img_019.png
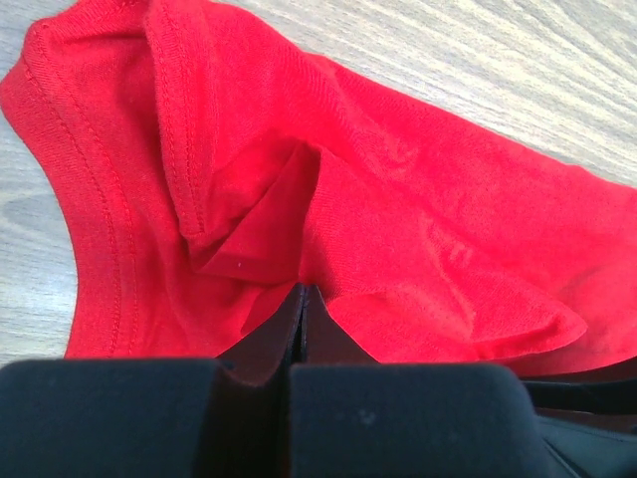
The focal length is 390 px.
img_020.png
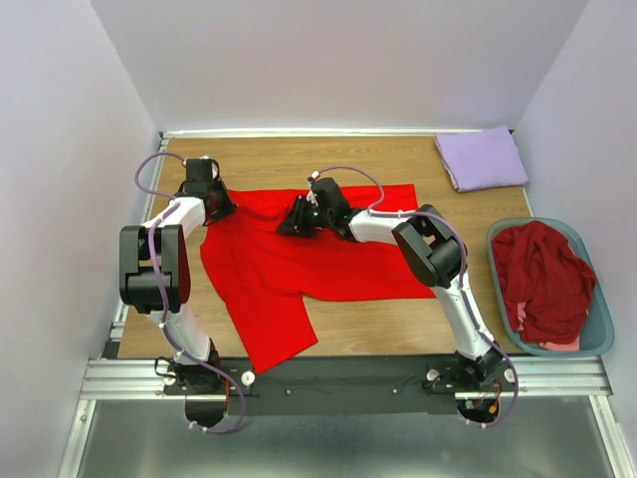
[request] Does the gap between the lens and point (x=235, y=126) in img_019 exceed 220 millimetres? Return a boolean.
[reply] false
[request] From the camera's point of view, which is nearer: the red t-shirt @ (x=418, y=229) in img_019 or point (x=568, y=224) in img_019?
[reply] red t-shirt @ (x=418, y=229) in img_019
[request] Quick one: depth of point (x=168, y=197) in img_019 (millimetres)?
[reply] 155
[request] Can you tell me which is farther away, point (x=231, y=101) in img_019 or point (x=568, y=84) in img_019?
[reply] point (x=568, y=84) in img_019
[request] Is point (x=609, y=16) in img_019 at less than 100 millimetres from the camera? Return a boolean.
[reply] false
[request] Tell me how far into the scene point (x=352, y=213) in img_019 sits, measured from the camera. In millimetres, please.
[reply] 168
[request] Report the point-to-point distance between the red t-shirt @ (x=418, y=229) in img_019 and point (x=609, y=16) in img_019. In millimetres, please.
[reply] 169
